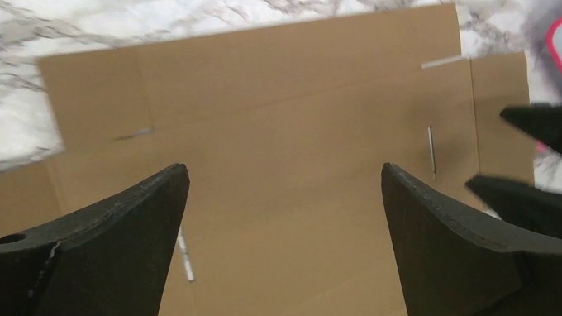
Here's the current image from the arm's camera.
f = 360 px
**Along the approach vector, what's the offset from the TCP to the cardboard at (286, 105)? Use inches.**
4.8in ahead.

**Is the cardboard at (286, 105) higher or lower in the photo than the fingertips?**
The cardboard at (286, 105) is higher in the photo.

